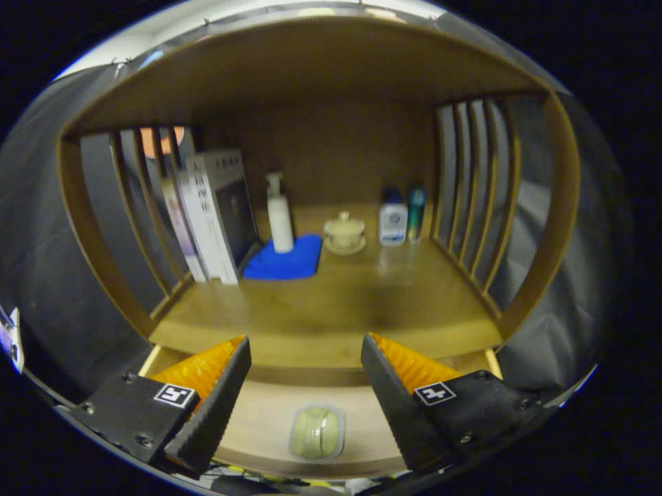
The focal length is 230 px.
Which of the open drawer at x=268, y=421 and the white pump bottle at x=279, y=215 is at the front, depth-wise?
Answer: open drawer
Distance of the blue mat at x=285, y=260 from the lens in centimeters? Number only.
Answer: 45.0
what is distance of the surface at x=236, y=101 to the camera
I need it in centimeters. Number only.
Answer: 28.0
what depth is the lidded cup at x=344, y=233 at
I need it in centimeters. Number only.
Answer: 44.7
